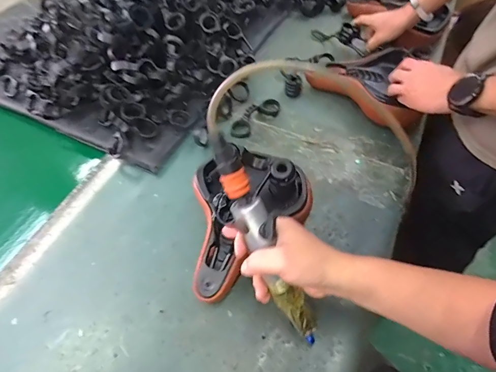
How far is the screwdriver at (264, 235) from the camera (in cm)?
39.1
